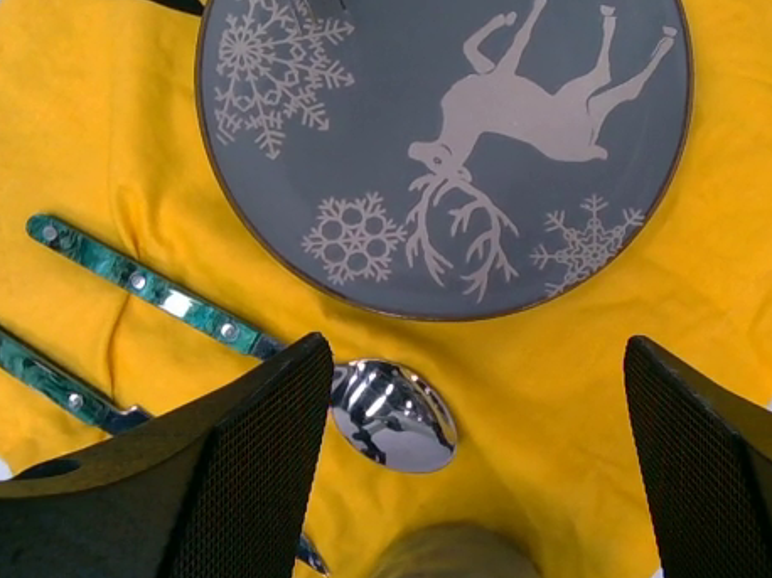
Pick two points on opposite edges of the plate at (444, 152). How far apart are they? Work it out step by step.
Physical size ≈ 21.1 cm
Edges: (198, 92), (690, 92)
Size in the image = 690 − 198 = 492 px
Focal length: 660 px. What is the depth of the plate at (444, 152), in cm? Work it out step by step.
Depth = focal length × physical size / size in the image = 660 × 21.1 / 492 = 28.3 cm
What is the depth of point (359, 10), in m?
0.295
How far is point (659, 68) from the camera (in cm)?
28.7
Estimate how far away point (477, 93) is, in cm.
29.6
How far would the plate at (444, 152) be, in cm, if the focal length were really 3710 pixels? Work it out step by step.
Depth = focal length × physical size / size in the image = 3710 × 21.1 / 492 = 159.1 cm
